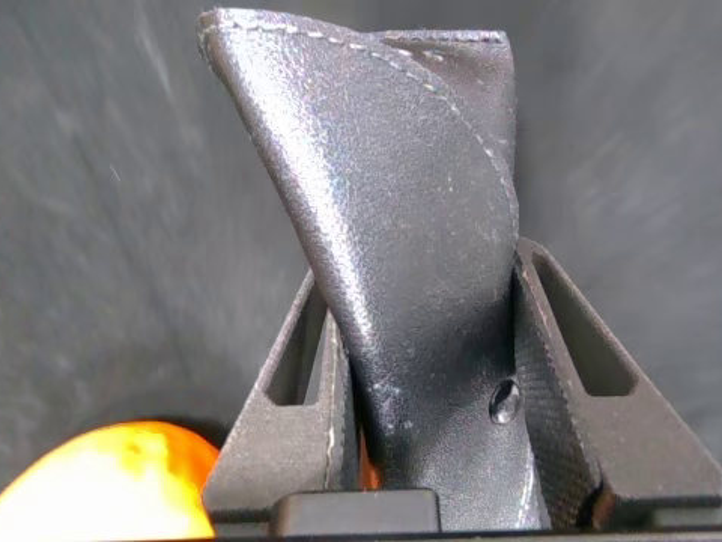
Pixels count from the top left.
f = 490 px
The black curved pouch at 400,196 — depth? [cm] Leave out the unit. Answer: 11.2
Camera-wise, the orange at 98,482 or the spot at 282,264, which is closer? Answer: orange at 98,482
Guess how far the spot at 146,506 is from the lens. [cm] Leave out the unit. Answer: 12.8
